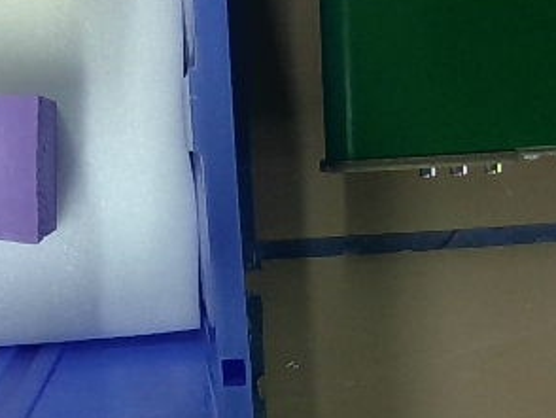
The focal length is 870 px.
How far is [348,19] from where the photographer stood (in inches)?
14.83

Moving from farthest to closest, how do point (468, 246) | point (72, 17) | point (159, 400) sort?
point (468, 246) → point (72, 17) → point (159, 400)

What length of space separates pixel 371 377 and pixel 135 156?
0.172 metres

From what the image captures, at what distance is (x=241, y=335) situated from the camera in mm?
323

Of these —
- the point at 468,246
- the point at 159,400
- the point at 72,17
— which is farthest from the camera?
the point at 468,246

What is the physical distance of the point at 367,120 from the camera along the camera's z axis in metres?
0.381

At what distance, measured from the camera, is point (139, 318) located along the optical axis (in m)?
0.420

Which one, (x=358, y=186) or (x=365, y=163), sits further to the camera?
(x=358, y=186)

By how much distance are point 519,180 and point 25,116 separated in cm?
25.3

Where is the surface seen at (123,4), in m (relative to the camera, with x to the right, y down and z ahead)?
(-0.072, -0.095, 0.405)

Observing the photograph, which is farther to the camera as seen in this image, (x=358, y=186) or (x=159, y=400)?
(x=358, y=186)

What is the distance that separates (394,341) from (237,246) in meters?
0.173

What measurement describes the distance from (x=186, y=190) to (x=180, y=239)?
0.024 meters

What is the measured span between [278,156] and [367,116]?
3.07 inches

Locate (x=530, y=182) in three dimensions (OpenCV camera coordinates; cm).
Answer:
(12.7, -1.3, 46.3)

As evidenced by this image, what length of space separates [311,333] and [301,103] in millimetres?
120

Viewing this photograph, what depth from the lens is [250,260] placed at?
0.452 m

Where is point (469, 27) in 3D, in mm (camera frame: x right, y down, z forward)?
(79, -76, 380)

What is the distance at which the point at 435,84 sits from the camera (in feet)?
1.251

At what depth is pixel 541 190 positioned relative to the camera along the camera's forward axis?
0.465 m

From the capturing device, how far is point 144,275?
41.8cm

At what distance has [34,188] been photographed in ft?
1.144

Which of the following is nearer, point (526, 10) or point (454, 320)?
point (526, 10)
